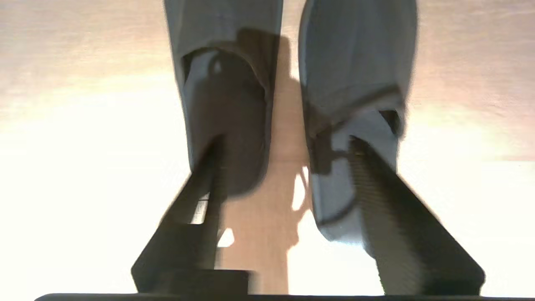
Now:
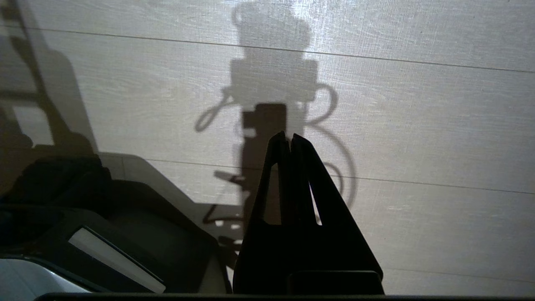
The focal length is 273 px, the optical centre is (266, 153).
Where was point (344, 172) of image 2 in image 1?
out of view
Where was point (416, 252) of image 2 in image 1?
out of view
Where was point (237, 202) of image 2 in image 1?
out of view
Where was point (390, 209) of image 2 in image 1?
out of view
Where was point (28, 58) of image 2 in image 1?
out of view
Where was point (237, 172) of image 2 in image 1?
out of view
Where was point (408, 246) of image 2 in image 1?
out of view
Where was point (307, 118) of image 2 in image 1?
out of view
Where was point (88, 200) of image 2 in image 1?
out of view
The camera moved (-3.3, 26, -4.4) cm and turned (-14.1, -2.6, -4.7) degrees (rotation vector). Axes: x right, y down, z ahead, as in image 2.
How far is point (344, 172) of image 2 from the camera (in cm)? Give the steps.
Same point in image 1: out of view, so can't triangulate
Depth: about 44.8 cm
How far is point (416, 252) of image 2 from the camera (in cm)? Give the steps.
Same point in image 1: out of view, so can't triangulate
Depth: about 49.8 cm
